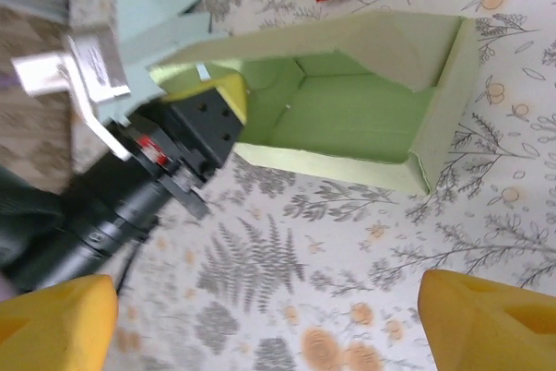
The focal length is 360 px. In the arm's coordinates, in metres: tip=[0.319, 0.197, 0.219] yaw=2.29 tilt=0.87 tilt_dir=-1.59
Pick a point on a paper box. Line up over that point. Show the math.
Paper box: at (358, 97)
Spot straight below the gripper: (462, 224)
Gap right in the image ~ -0.065 m
Gap up in the image ~ 0.099 m
Image right, in the arm's axes = (cos(yaw), sin(yaw)) = (cos(2.29), sin(2.29)) = (-0.659, 0.752)
Image up, in the arm's axes = (-sin(yaw), cos(yaw)) = (-0.752, -0.659)
Move = gap right * image right + gap up * image up = -0.065 * (-0.659, 0.752) + 0.099 * (-0.752, -0.659) = (-0.032, -0.114) m
Target = tip + move = (0.319, 0.197) + (-0.032, -0.114) = (0.287, 0.083) m
Length of the move = sqrt((-0.032)**2 + (-0.114)**2) = 0.118 m
Already lined up (within 0.02 m)? 0.118 >= 0.02, so no
